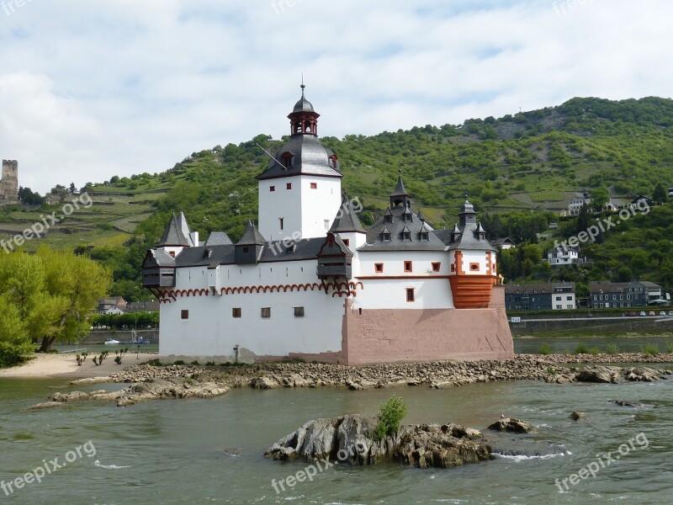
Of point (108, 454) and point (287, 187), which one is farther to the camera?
point (287, 187)

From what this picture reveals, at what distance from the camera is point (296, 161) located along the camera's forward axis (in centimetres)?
4947

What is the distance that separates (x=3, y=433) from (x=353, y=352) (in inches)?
821

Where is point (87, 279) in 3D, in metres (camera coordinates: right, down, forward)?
(-18.64, 2.04, 56.97)

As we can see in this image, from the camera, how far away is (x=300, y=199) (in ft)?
160

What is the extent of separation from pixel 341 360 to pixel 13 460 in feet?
75.4

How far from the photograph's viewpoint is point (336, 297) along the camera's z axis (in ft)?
145

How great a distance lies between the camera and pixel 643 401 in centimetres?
3198

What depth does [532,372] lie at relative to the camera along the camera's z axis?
4259 centimetres

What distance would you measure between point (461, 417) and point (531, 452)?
257 inches

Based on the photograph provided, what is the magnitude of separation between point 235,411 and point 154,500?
40.9 feet

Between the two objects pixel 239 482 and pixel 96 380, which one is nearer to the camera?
pixel 239 482

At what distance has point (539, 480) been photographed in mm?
19453

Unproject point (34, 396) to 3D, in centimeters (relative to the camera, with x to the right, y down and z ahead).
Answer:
(-1470, 697, 3706)

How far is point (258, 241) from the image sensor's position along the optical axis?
4675 centimetres

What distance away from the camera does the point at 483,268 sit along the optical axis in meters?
45.8

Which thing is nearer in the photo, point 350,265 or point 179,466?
point 179,466

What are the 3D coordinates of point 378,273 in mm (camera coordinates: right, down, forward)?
(2491, 1258, 44719)

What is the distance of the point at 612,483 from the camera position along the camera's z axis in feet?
63.6

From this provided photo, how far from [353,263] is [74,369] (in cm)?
1976

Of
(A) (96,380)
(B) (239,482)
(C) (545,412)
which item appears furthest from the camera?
(A) (96,380)

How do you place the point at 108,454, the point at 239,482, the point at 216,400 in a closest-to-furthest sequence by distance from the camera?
the point at 239,482
the point at 108,454
the point at 216,400

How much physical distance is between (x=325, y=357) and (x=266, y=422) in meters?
15.8
